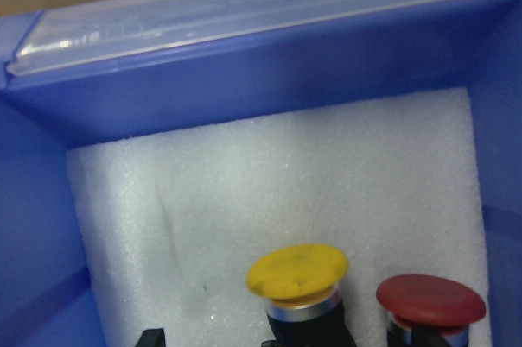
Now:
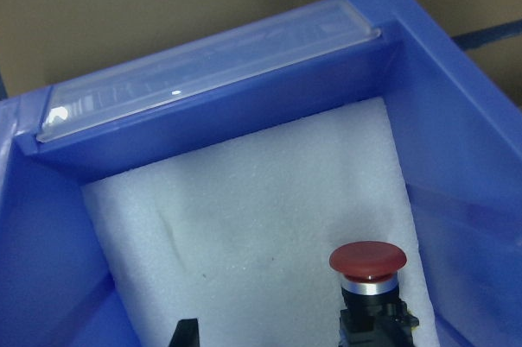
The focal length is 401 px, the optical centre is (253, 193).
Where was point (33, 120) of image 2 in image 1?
[7, 45]
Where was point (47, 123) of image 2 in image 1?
[26, 51]
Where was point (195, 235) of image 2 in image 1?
[201, 233]
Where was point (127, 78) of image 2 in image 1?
[141, 10]
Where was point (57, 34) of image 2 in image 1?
out of view
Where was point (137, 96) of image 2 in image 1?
[150, 31]
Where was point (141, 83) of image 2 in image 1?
[158, 16]
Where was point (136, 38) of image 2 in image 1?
out of view
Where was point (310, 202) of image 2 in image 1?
[355, 211]
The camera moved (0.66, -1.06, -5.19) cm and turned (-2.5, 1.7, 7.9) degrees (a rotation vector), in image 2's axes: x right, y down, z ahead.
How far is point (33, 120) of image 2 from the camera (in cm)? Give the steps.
Same point in image 1: (7, 45)
Lens distortion: small
With the camera's turn undone = (7, 45) rotated by (2.5, -1.7, -7.9) degrees = (-34, 59)
Disparity in x = -34 - 33 = -67 px
Pixels from centre = -34 - 253 = -287 px
Depth = (focal length × move right - pixels from centre × move ahead) / disparity = (401 × 0.66 - (-287) × (-5.19)) / (-67) = (264.66 - 1489.53) / (-67) = -1224.87 / (-67) = 18.3 cm
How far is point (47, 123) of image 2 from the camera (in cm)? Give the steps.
Same point in image 1: (26, 51)
Lens distortion: small
With the camera's turn undone = (26, 51) rotated by (2.5, -1.7, -7.9) degrees = (-13, 63)
Disparity in x = -13 - 47 = -60 px
Pixels from centre = -13 - 253 = -266 px
Depth = (focal length × move right - pixels from centre × move ahead) / disparity = (401 × 0.66 - (-266) × (-5.19)) / (-60) = (264.66 - 1380.54) / (-60) = -1115.88 / (-60) = 18.6 cm
